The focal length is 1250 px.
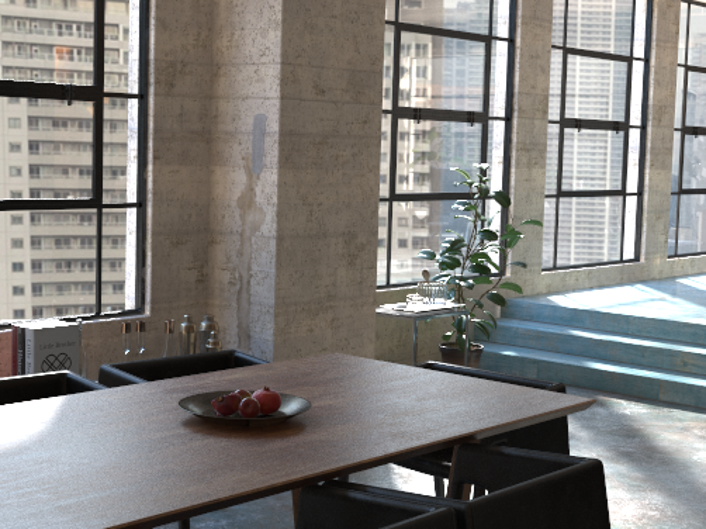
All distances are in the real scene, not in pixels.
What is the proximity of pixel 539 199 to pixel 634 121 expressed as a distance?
182cm

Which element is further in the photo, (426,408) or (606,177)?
(606,177)

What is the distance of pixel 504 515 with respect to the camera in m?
3.35

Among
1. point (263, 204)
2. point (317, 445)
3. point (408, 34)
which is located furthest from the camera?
point (408, 34)

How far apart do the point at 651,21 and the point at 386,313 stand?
5007 mm

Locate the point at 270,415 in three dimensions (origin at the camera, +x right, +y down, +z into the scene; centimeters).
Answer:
(-27, 49, 409)

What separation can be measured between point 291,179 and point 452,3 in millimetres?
2746

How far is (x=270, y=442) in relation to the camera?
148 inches

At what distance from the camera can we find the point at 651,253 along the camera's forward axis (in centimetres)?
1186

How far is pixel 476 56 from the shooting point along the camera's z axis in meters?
9.59

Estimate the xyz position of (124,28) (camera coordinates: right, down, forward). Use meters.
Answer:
(-1.29, -1.33, 7.05)

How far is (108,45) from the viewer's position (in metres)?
6.99

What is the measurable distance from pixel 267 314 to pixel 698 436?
2.63m

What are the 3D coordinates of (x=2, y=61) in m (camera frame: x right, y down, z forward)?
(-1.82, -1.05, 6.48)

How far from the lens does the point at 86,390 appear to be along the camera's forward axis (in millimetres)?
4779

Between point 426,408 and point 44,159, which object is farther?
point 44,159

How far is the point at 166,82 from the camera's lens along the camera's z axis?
285 inches

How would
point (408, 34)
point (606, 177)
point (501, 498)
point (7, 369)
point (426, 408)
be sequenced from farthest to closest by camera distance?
point (606, 177)
point (408, 34)
point (7, 369)
point (426, 408)
point (501, 498)

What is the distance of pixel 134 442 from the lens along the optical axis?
3710 mm

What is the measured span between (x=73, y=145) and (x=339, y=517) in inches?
157

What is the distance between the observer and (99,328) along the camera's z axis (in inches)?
276

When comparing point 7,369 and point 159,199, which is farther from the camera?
point 159,199

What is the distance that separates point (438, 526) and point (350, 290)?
4.62 meters
